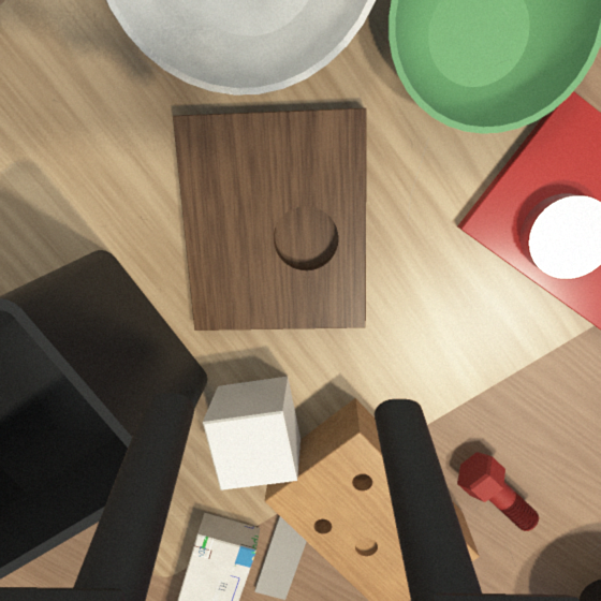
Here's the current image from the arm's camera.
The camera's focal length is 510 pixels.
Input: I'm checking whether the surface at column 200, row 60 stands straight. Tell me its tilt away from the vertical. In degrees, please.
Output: 38 degrees.
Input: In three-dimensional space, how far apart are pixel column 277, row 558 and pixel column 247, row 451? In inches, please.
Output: 4.8 inches.
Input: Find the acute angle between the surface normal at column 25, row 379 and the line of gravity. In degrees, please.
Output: 0 degrees.
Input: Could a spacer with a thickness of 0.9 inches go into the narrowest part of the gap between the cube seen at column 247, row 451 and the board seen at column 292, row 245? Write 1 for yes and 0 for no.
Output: 1
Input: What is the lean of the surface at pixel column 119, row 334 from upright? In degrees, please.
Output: 0 degrees.
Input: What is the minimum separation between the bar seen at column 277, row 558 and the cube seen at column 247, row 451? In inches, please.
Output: 2.2 inches.
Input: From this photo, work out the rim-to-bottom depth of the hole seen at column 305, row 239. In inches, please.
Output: 0.4 inches.
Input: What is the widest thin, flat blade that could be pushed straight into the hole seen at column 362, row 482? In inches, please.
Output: 0.5 inches.
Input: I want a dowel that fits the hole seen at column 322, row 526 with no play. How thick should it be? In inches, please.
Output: 0.4 inches.
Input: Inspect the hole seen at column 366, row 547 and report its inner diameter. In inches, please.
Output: 0.5 inches.
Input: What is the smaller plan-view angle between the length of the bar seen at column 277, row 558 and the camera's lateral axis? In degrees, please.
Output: 74 degrees.
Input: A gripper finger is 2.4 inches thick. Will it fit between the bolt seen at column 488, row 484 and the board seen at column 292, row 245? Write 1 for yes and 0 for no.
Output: 1
